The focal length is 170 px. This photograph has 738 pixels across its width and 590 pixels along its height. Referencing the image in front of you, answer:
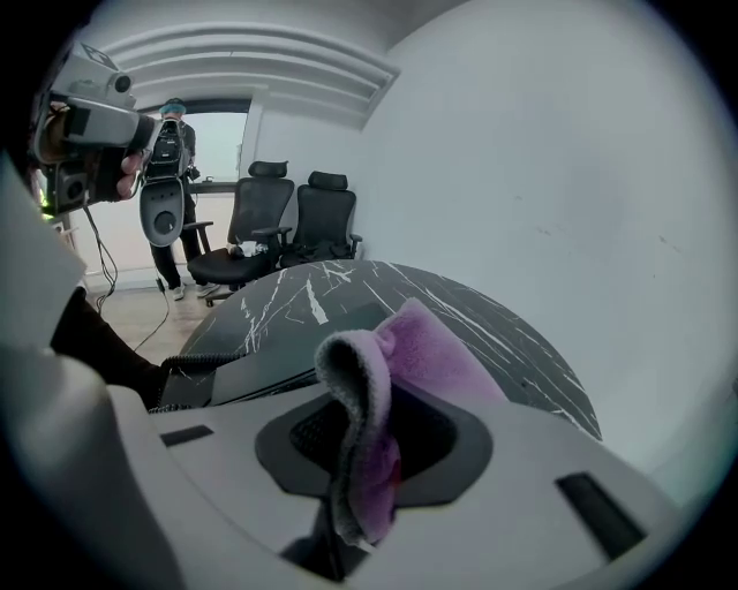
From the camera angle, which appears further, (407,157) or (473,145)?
(407,157)

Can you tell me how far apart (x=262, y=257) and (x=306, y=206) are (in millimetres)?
603

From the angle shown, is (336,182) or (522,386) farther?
(336,182)

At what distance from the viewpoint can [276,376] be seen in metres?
0.13

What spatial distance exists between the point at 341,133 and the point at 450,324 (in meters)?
1.81

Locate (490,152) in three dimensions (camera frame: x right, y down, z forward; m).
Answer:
(0.457, -0.545, 0.490)

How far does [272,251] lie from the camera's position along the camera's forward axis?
1.05 meters

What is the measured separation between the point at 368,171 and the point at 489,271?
1.28 metres

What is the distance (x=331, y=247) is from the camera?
1.36 meters

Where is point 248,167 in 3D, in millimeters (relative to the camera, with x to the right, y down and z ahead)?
(-1030, -1033, 1070)

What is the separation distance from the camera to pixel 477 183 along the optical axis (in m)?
0.57

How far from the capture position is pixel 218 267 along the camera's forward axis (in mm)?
801

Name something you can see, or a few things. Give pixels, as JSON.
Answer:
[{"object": "desk phone", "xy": [271, 357]}, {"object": "purple cloth", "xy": [404, 357]}]

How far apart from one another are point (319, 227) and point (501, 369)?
1.52 meters

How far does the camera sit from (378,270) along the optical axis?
544 millimetres

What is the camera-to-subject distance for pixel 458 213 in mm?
672

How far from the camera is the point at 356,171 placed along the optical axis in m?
1.45

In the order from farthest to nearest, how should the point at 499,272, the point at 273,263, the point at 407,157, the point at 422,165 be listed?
the point at 273,263
the point at 407,157
the point at 422,165
the point at 499,272
